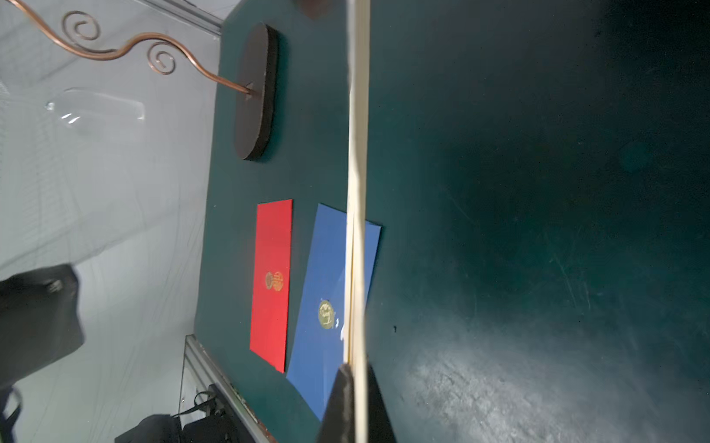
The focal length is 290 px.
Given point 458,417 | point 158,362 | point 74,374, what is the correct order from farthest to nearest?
point 158,362 > point 74,374 > point 458,417

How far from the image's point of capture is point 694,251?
14.3 centimetres

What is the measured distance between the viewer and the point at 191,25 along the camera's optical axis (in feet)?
2.165

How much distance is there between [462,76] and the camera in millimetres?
236

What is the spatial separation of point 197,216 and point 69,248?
236 mm

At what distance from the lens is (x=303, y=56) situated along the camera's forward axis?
415 mm

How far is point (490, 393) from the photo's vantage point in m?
0.203

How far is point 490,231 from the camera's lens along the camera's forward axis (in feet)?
0.692

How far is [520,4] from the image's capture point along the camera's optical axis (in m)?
0.208

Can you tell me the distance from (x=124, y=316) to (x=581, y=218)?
0.813 metres

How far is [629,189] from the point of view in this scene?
0.161 meters

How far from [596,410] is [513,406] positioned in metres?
0.044

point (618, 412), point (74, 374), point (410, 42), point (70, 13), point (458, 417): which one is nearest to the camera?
point (618, 412)

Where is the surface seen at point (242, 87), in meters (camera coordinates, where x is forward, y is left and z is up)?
(0.481, 0.188, 0.210)

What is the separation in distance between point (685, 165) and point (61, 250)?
85.2cm

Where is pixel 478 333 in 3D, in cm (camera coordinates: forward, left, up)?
(21.2, -8.9, -7.5)

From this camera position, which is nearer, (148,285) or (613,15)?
(613,15)

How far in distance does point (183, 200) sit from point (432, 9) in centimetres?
64.9

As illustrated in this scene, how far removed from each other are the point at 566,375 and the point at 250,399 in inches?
17.08

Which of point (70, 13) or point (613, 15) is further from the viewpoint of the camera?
point (70, 13)

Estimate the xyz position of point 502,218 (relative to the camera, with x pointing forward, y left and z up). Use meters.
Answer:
(0.206, -0.103, 0.002)

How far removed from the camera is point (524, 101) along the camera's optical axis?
202 mm
